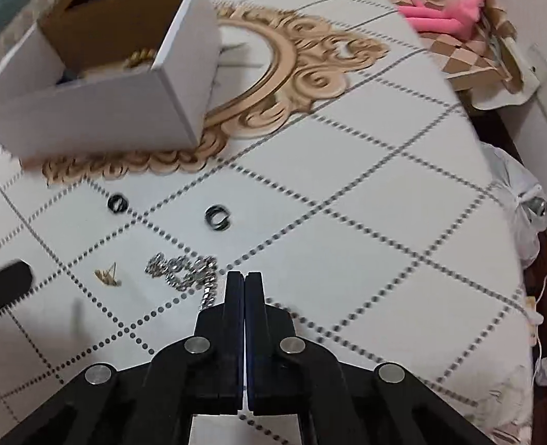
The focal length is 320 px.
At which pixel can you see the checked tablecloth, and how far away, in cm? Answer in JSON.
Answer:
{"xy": [349, 210], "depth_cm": 17.1}

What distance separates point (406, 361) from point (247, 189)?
127 mm

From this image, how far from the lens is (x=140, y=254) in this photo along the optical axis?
6.76 inches

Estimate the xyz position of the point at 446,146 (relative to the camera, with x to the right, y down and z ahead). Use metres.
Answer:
(0.113, -0.047, 0.181)

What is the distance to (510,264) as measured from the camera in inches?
5.81

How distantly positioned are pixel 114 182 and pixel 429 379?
0.221m

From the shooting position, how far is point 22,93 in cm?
19.9

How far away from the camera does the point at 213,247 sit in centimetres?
17.0

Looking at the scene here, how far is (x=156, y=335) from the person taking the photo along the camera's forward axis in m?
0.153

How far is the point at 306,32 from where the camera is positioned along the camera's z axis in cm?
23.7

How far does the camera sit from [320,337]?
146 millimetres

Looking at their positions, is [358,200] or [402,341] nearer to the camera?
[402,341]

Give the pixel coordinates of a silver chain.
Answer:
(184, 268)

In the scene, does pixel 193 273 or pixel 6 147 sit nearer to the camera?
pixel 193 273

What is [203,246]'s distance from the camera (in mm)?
171

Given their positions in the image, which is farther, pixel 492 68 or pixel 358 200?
pixel 492 68

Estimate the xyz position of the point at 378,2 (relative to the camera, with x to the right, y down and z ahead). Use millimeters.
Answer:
(113, -218, 253)

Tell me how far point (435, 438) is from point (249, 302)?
0.063 m

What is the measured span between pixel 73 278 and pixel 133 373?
140mm
